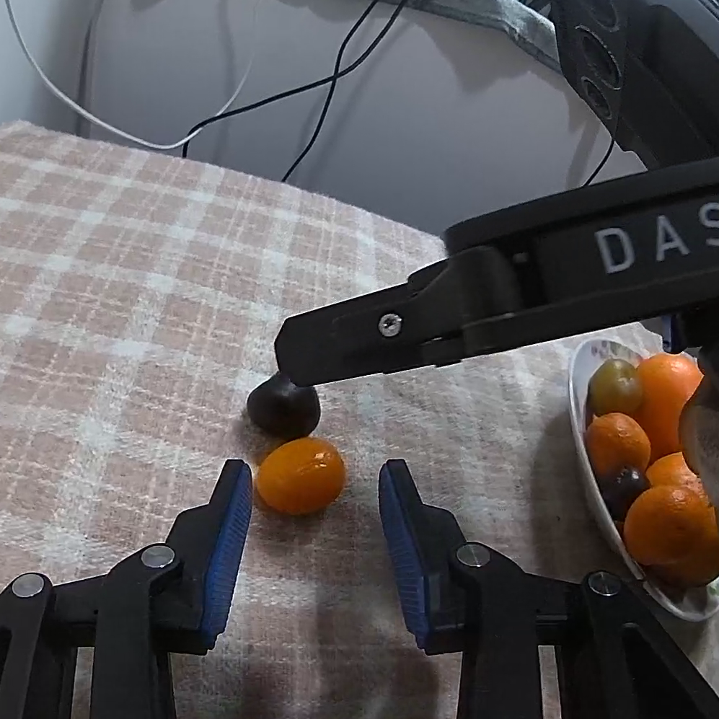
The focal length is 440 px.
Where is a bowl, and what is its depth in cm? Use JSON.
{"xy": [590, 478], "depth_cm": 15.1}
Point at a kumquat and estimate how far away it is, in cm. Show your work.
Location: (301, 476)
Edge pixels: (289, 442), (310, 514)
Size in pixels = sqrt((310 - 289)^2 + (514 - 442)^2) = 75 px
Physical size: about 2.4 cm
Distance = focal length * physical size / size in pixels = 440 * 2.4 / 75 = 14.1 cm
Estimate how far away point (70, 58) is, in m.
0.290
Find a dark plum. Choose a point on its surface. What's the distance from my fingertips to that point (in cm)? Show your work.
Where the fingertips would meet: at (316, 472), depth: about 13.1 cm
Dark plum: at (285, 411), depth: about 14.8 cm
Forward = object depth - fingertip depth = 14.8 - 13.1 = 1.7 cm
Right of the fingertips: about -1.1 cm
Down from the fingertips: about -1.6 cm
Distance = sqrt(forward^2 + right^2 + down^2) = sqrt(1.7^2 + (-1.1)^2 + (-1.6)^2) = 2.6 cm
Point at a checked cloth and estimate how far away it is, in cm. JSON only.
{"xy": [50, 327], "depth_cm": 14.9}
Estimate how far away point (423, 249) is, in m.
0.281
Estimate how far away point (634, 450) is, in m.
0.170
